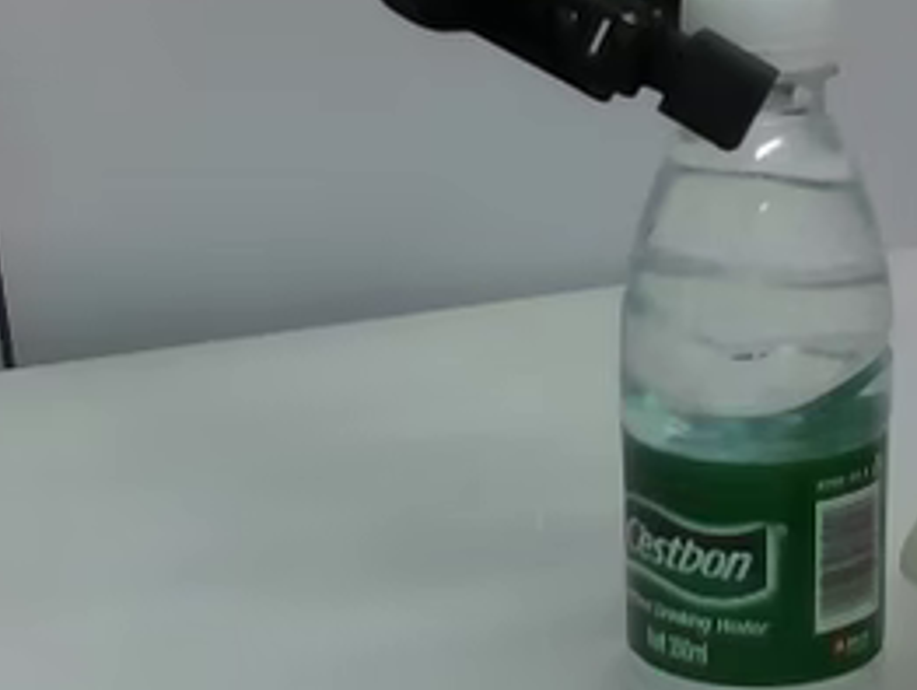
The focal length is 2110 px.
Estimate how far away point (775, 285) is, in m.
0.451
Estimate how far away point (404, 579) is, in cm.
62.3
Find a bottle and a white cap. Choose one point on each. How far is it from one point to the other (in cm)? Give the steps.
Bottle: at (761, 313), depth ≈ 45.2 cm
White cap: at (782, 19), depth ≈ 43.5 cm
Gap in the image plane ≈ 5.9 cm
Depth gap = 45.2 − 43.5 = 1.7 cm
Distance = √(gap in the image plane² + depth gap²) = √(5.9² + 1.7²) = 6.1 cm
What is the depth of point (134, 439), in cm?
75.0
